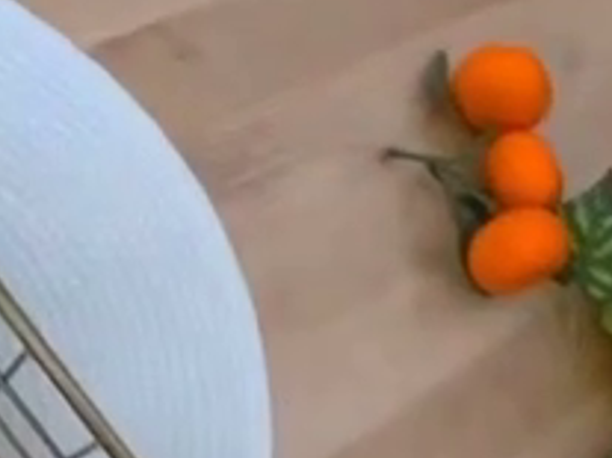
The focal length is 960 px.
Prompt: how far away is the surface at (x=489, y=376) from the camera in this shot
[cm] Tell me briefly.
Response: Its depth is about 42.2 centimetres.

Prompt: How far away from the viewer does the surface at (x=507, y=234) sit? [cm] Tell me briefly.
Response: 39.4 centimetres or so.

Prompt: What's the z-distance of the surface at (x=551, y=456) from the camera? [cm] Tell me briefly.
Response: 42.1 centimetres or so.

